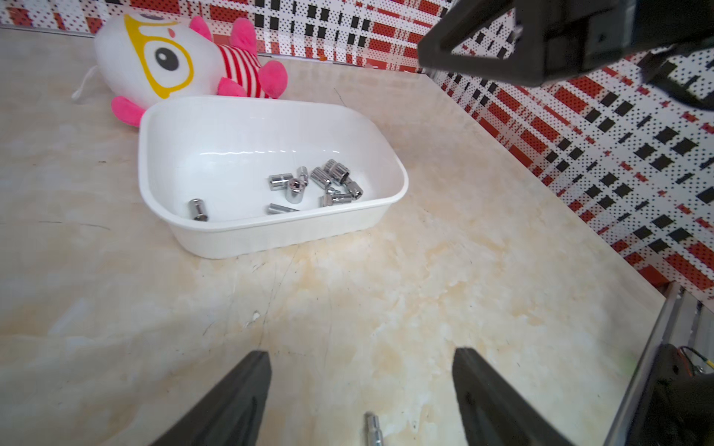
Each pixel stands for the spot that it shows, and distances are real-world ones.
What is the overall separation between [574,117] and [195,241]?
741 mm

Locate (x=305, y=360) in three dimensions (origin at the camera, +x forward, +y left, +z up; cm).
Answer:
(20.7, 4.5, -10.8)

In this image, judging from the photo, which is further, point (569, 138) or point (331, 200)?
point (569, 138)

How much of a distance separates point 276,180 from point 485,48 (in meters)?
0.70

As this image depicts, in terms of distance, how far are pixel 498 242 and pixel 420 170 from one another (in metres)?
0.16

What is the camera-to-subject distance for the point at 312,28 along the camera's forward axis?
0.58 m

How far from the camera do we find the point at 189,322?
19.7 centimetres

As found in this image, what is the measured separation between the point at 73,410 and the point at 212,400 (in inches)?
6.71

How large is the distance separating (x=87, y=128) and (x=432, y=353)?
42.5 cm

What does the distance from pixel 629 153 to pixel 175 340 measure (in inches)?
30.40

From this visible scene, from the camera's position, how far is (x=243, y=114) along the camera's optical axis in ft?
0.94

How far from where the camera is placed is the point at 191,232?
0.18 metres

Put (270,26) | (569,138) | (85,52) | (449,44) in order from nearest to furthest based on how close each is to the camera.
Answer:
(449,44) → (85,52) → (270,26) → (569,138)

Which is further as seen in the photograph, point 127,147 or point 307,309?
point 127,147

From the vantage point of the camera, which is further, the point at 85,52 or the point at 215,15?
the point at 215,15

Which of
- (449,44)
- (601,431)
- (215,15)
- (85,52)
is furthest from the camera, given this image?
(215,15)

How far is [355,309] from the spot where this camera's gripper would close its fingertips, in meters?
0.15

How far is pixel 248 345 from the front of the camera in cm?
20.1

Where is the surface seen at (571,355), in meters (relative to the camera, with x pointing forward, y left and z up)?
(0.296, -0.249, -0.149)

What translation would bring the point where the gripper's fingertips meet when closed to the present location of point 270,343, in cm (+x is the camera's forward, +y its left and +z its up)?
(11.0, 7.4, -4.4)

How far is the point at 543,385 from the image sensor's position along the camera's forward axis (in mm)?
261

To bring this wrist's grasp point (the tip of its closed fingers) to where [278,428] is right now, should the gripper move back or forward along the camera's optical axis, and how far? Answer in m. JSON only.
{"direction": "forward", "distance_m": 0.081}

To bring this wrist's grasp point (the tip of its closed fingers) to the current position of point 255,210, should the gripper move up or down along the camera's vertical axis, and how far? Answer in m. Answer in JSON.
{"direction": "up", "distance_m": 0.061}

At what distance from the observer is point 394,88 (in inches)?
24.02

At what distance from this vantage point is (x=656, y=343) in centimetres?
35.4

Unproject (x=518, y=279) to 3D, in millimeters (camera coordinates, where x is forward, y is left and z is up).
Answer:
(346, -218, -77)

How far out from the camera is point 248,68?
1.113ft
